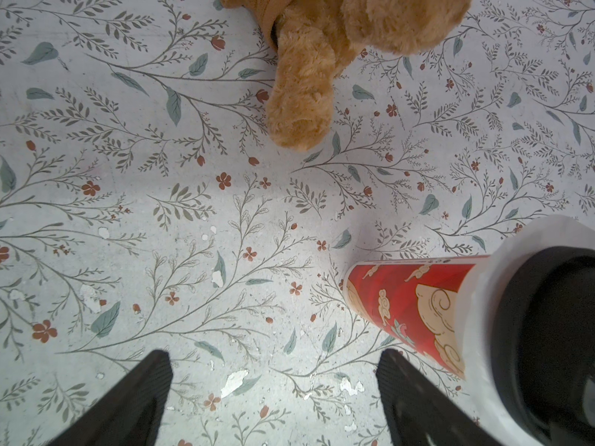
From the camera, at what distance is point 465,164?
351mm

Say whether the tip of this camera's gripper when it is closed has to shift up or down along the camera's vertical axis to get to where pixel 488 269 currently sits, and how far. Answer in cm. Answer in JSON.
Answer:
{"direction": "up", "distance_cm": 2.8}

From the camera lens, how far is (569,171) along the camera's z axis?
0.398m

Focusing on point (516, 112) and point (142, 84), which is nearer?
point (142, 84)

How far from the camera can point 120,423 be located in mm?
68

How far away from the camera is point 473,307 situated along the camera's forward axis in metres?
0.126

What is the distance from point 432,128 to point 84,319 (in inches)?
17.46

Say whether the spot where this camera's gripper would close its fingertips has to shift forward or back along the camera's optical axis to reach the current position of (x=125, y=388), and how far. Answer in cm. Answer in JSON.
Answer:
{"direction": "back", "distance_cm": 2.3}

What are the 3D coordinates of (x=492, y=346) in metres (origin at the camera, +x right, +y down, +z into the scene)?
(0.086, 0.051, 0.118)

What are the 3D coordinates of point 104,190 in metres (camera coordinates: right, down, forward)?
(-0.191, -0.030, 0.233)

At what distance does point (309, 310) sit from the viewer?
10.93 inches

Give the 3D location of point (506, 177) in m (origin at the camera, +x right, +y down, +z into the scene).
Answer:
(0.286, -0.059, 0.366)

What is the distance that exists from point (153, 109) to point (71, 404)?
274 mm

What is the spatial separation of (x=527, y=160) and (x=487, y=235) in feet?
0.425

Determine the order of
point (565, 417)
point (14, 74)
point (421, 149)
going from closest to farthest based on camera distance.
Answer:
1. point (565, 417)
2. point (14, 74)
3. point (421, 149)

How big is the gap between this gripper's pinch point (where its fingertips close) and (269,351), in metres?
0.186

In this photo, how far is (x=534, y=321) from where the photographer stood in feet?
0.375

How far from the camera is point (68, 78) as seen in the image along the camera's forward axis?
0.761 ft

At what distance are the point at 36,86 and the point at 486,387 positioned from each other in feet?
1.316

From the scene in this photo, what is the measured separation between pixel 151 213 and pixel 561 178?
55.3 cm

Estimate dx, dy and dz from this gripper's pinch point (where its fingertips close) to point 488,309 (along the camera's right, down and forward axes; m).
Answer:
(0.096, -0.012, 0.029)

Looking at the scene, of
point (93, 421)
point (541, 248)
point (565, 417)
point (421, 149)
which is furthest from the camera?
point (421, 149)

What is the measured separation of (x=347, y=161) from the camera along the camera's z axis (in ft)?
1.002

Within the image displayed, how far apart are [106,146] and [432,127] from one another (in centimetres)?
38.6

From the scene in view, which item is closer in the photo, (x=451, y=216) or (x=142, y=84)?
(x=142, y=84)

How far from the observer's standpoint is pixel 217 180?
0.263 metres

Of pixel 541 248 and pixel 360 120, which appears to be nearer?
pixel 541 248
